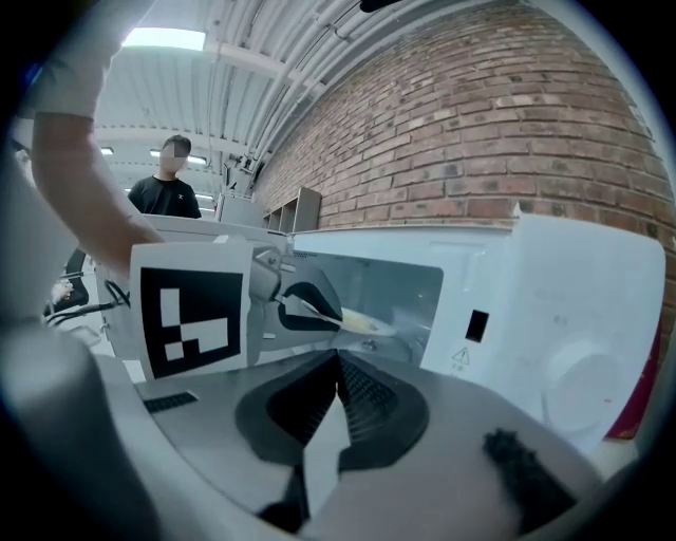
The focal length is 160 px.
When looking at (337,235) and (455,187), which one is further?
(455,187)

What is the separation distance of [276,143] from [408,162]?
7.653 feet

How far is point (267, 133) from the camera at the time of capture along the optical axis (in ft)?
5.056

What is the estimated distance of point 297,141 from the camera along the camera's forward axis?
4.198 feet

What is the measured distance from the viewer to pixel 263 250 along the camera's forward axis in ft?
0.353

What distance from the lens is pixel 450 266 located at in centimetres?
10.3

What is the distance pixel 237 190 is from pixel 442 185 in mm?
4201

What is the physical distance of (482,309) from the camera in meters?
0.084

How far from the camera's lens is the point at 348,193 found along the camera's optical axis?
0.676 meters

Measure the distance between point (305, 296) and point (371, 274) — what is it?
0.330 m

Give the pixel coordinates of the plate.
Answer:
[364,322]

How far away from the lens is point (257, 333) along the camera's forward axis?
11.8cm

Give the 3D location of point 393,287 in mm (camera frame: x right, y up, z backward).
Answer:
(160, -51, -442)

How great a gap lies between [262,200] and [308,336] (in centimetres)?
248.7

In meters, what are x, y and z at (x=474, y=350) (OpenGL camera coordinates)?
(0.094, -0.055, -0.083)

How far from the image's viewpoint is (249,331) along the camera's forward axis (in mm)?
112

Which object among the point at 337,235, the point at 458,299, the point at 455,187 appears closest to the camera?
the point at 458,299

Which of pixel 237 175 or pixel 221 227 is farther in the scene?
pixel 237 175
